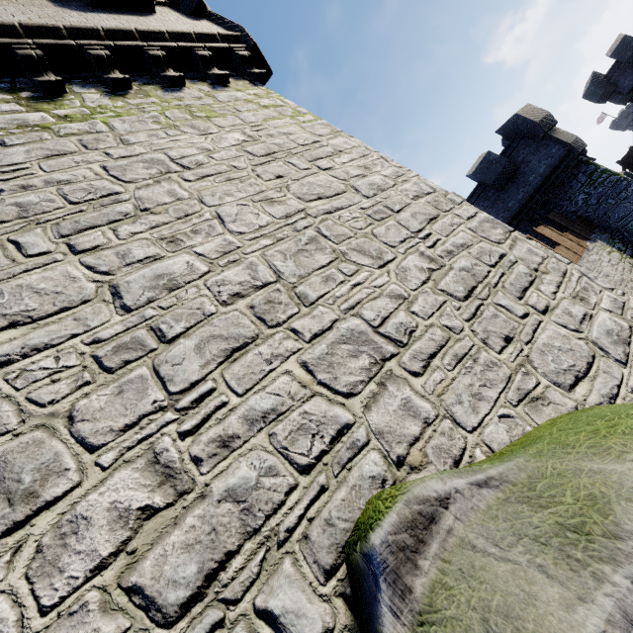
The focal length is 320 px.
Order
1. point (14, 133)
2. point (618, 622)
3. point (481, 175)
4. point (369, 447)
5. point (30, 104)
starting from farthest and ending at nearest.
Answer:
point (481, 175), point (30, 104), point (14, 133), point (369, 447), point (618, 622)

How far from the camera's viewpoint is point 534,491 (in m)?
1.71

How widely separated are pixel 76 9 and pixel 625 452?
10.4 metres

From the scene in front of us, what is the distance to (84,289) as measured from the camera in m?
2.69

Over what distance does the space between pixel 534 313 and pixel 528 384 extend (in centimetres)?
111

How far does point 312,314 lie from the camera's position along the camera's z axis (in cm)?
300

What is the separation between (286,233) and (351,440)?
2.43 meters

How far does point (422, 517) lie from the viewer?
1.71 metres

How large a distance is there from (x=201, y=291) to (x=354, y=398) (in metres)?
1.68

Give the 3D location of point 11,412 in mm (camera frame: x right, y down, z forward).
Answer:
(-1928, 609, 2000)

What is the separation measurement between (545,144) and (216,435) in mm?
20786

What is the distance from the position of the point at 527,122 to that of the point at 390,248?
58.4ft

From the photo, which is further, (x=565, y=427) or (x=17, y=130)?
(x=17, y=130)

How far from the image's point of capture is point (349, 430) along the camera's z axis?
2346mm

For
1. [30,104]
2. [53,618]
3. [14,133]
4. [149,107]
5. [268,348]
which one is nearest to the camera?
[53,618]

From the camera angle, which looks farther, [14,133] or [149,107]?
[149,107]

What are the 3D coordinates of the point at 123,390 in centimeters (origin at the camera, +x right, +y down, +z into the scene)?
(-136, 52, 222)

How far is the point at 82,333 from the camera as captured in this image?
2432 millimetres

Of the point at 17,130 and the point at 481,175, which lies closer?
the point at 17,130

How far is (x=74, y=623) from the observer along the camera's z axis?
4.90ft

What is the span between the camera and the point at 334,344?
2824mm

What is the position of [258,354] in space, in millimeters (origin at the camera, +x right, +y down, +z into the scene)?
(-477, 314, 2611)

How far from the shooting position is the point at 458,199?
5188 millimetres
